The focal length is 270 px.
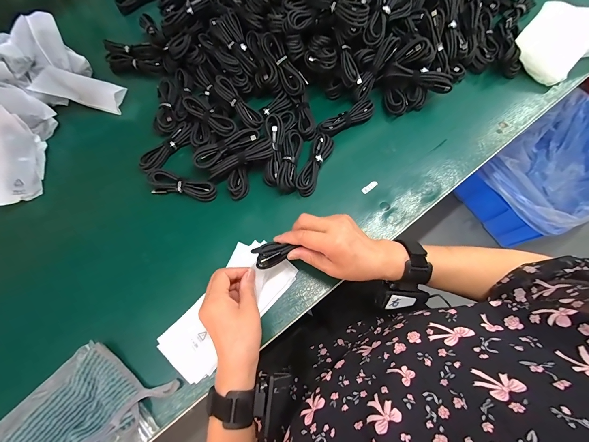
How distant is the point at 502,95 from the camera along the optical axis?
50.5 cm

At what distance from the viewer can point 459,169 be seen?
0.449 m

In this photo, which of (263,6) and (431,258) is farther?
(263,6)

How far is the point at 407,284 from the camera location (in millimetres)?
353

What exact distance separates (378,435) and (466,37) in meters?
0.626

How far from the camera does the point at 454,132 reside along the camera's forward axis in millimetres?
472

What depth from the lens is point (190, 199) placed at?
445mm

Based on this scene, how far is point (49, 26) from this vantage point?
0.501 metres

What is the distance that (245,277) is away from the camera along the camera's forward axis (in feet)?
1.145

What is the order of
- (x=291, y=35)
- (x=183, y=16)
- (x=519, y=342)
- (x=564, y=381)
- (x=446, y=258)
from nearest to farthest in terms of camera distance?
(x=564, y=381) < (x=519, y=342) < (x=446, y=258) < (x=291, y=35) < (x=183, y=16)

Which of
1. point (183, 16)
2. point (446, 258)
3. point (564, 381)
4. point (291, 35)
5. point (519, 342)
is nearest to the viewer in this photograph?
point (564, 381)

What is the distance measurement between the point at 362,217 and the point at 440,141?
19.9 cm

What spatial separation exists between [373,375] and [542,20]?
0.688 metres

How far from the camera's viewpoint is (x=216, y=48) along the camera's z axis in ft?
1.564

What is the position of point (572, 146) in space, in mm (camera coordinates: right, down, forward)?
(1188, -318, 1167)

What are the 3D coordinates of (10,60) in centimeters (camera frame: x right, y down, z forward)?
(-49.6, -28.1, 47.4)

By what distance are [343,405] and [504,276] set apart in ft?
0.804

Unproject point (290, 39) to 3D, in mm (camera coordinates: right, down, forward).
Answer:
(-6, -301, 452)

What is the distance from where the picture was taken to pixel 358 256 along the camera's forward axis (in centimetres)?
31.9

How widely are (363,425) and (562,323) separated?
16.8 cm

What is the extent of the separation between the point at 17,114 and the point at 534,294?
0.771 m

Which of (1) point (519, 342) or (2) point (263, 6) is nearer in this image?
(1) point (519, 342)
